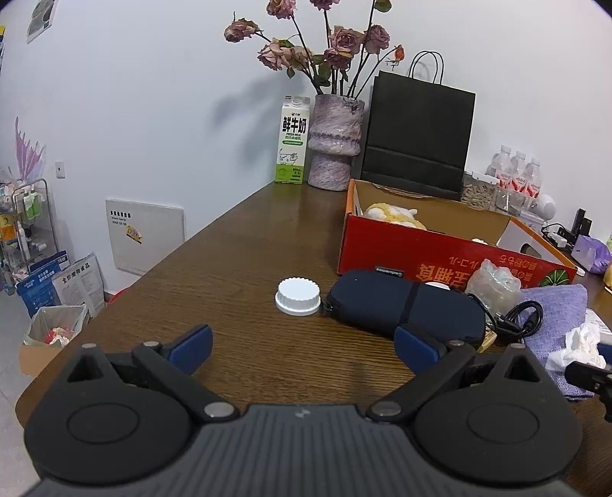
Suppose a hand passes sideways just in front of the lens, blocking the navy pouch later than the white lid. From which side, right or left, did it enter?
Left.
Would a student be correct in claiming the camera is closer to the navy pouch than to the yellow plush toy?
Yes.
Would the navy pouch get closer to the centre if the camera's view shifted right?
Yes.
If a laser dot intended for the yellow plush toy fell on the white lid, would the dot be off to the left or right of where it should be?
Left.
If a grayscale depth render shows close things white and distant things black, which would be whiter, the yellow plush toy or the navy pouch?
The navy pouch.
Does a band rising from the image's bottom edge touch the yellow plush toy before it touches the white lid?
No.
